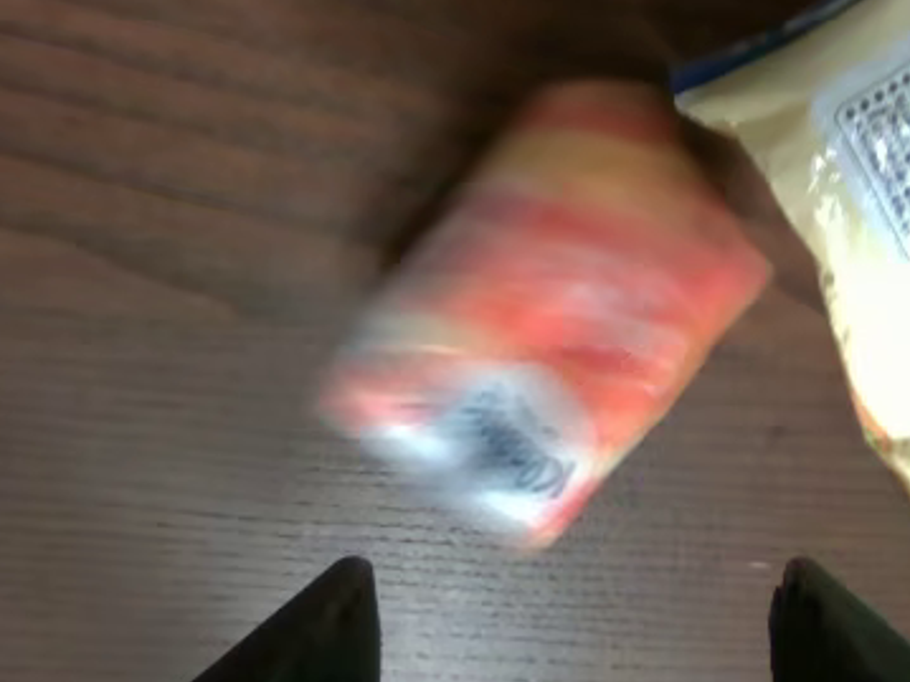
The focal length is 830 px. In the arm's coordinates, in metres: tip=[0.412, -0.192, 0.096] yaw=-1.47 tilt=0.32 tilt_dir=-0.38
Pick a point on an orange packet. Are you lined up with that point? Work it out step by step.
Orange packet: pixel (548, 318)
Going straight down, the gripper lands at: (518, 455)
Gap right in the image ≈ 0.006 m
Gap up in the image ≈ 0.025 m
Image right, in the arm's axes = (cos(yaw), sin(yaw)) = (cos(-1.47), sin(-1.47)) = (0.101, -0.995)
Image up, in the arm's axes = (-sin(yaw), cos(yaw)) = (0.995, 0.101)
Move = gap right · image right + gap up · image up = 0.006 · (0.101, -0.995) + 0.025 · (0.995, 0.101) = (0.025, -0.003) m
New position = tip + move = (0.412, -0.192) + (0.025, -0.003) = (0.437, -0.195) m
Length of the move = √(0.025² + (-0.003)²) = 0.025 m
Lined up (within 0.02 m)? 0.025 ≥ 0.02, so no
